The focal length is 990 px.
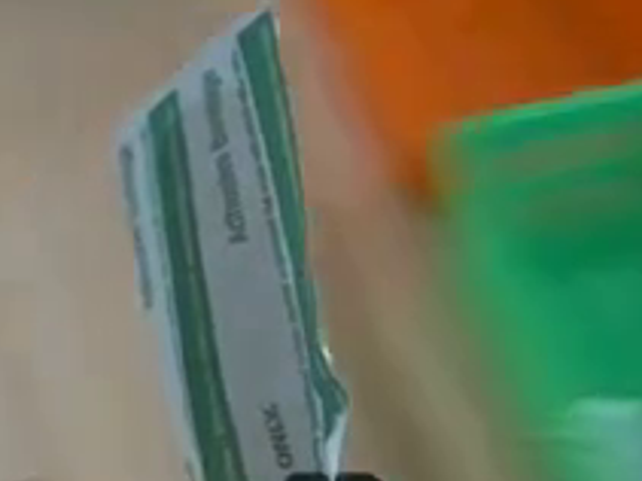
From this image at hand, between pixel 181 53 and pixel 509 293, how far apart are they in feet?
0.520

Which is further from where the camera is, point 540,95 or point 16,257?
point 540,95

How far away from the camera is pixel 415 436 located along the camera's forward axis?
0.297m

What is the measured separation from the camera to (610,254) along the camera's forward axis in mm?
336

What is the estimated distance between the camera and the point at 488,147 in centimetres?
29.2

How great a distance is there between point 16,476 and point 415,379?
0.405ft

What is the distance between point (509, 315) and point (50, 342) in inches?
5.35

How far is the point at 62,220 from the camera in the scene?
318 millimetres

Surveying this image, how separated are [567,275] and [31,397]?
0.175 m

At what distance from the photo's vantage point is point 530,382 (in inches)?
10.83

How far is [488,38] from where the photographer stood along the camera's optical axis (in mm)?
382

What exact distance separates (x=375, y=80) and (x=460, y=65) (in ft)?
0.131

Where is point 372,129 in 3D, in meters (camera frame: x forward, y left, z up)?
(0.354, -0.017, 0.038)

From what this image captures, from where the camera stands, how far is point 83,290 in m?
0.306

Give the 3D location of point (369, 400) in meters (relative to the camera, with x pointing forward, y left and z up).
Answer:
(0.301, -0.014, -0.049)

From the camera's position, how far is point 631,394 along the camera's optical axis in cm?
31.1

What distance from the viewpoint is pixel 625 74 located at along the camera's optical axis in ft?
1.186

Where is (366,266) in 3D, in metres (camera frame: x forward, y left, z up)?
(0.325, -0.014, -0.009)

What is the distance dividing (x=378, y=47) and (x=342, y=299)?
0.102m
